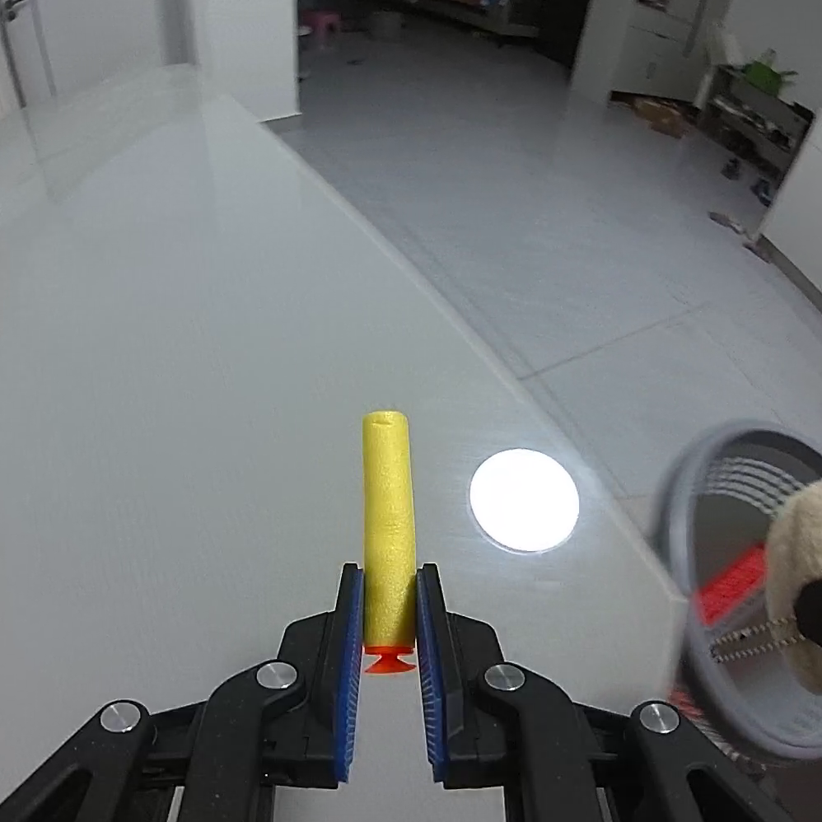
- the yellow foam dart - width: 0.013 metres
